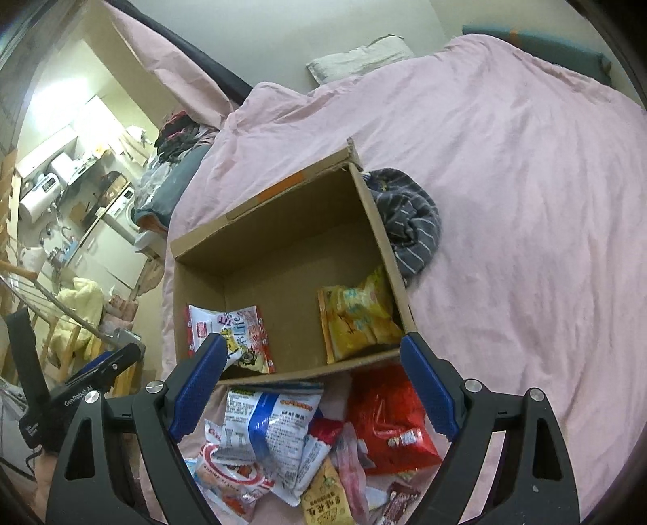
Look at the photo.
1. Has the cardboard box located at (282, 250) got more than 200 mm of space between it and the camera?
Yes.
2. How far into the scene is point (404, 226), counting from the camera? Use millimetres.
Maybe 289 mm.
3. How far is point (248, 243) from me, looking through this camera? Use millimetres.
Around 325 mm.
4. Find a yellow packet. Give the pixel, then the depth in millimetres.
(356, 319), 243 mm
